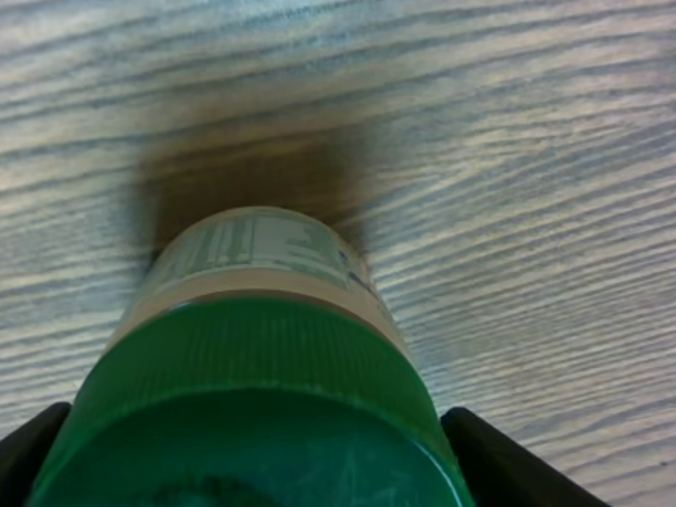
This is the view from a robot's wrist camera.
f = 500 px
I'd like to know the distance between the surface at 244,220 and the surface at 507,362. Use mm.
98

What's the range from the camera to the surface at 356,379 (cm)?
6.9

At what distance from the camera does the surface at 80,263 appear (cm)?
13.4

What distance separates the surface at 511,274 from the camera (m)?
0.154

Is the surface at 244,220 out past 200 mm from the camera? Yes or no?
no

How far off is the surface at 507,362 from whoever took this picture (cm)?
16.5

